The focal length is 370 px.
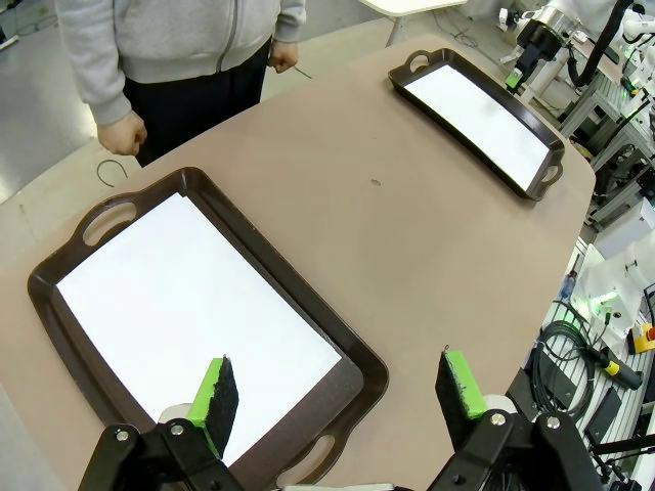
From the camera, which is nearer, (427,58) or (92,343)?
(92,343)

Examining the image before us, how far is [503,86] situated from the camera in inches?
30.84

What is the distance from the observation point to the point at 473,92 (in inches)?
30.04

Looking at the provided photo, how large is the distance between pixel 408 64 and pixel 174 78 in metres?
0.48

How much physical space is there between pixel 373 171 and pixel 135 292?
15.49 inches

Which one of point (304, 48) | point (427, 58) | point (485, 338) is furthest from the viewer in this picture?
point (304, 48)

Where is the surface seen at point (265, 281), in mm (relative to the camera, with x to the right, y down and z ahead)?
(-74, 41, 451)

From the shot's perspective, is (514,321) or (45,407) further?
(514,321)

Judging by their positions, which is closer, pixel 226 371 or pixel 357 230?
pixel 226 371

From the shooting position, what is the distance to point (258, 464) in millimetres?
351

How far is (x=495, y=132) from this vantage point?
2.332ft

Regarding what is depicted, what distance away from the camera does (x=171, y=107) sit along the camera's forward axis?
608 mm

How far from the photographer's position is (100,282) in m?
0.40

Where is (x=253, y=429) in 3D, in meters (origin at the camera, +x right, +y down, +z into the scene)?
(-0.080, 0.198, 0.369)

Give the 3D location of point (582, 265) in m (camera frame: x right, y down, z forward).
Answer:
(0.652, 0.043, 0.780)

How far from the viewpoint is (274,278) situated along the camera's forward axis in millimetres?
454

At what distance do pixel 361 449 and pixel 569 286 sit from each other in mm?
661

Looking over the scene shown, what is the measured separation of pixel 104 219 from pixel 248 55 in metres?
0.40

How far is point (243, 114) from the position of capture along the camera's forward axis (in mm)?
576

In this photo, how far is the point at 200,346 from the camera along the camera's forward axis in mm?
397

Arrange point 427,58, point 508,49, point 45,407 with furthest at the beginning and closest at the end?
1. point 508,49
2. point 427,58
3. point 45,407

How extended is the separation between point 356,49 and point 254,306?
2356mm

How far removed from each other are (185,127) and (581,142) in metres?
2.62
